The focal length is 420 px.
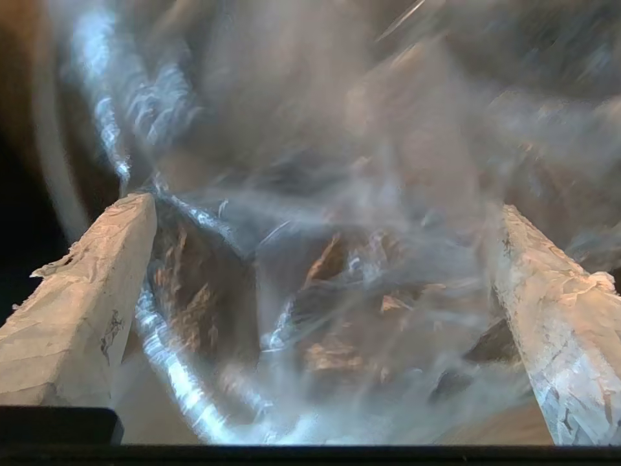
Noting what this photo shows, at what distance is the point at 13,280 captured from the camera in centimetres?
36.7

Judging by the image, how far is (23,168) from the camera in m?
0.454

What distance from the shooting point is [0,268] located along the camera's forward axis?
0.352 meters

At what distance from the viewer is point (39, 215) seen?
0.435 m

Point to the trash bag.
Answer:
(319, 272)

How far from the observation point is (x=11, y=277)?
0.365m
